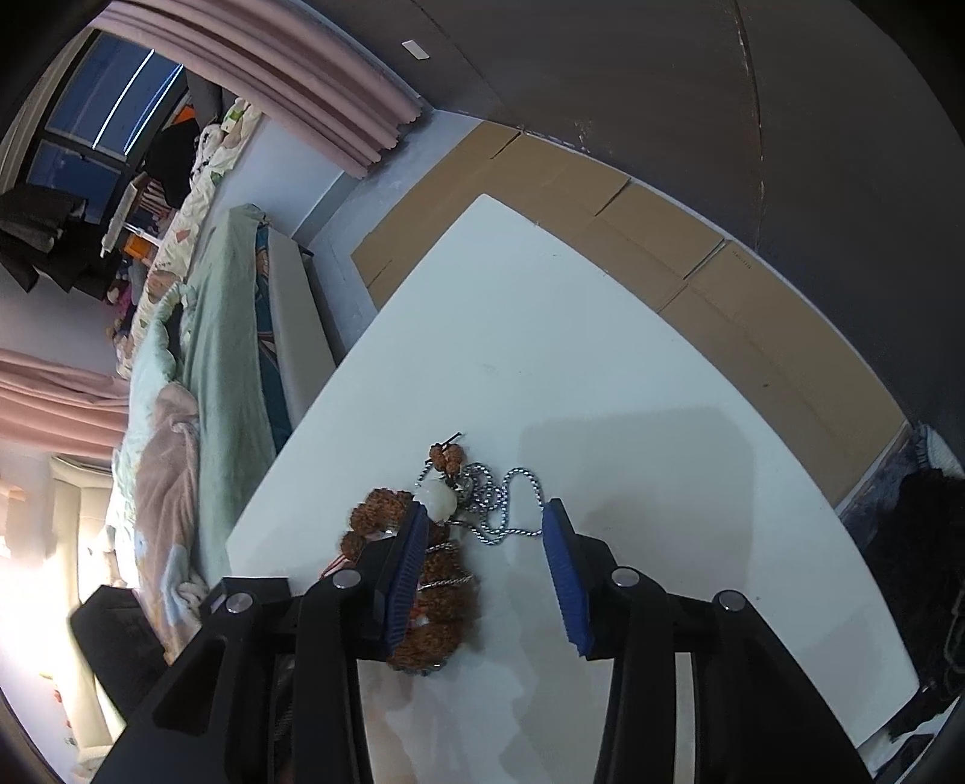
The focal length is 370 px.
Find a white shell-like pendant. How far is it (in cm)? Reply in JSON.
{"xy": [433, 494], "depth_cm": 15.4}
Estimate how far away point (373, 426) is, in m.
0.225
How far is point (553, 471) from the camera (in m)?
0.153
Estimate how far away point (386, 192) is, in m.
1.193
